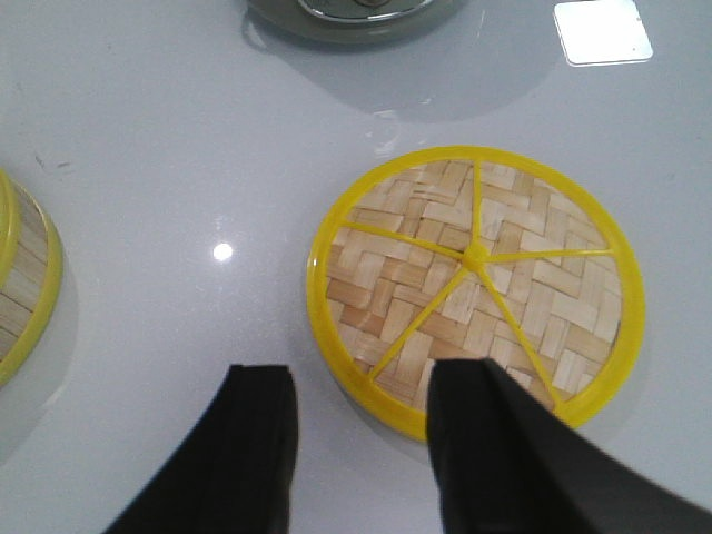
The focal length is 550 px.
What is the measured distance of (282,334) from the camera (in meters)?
0.375

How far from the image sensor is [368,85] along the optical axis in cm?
47.9

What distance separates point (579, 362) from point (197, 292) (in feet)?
0.846

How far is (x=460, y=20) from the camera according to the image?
20.10 inches

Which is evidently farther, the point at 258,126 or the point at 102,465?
the point at 258,126

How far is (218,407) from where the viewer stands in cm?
9.6

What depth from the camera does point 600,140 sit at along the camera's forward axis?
17.29 inches

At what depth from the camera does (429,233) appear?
36.4 centimetres

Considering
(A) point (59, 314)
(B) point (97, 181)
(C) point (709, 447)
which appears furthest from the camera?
(B) point (97, 181)

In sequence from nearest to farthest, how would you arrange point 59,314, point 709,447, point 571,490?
point 571,490 → point 709,447 → point 59,314

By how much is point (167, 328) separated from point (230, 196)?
0.374ft

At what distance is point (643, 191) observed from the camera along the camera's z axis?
41.5cm

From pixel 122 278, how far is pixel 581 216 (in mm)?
329

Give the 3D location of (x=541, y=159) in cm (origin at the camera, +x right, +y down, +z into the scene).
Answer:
(14.9, -7.5, 43.4)

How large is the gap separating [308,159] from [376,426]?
21.6 centimetres

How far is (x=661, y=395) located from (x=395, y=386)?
167mm

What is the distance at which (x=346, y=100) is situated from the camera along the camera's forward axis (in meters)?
0.472

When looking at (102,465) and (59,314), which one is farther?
(59,314)

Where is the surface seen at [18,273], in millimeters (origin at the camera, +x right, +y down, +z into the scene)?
(-215, 12, 355)

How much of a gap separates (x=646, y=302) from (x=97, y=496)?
373 millimetres

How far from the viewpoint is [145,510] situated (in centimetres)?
7.3

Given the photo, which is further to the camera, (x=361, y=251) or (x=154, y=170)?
(x=154, y=170)

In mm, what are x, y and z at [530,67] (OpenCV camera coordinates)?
(155, -163, 480)
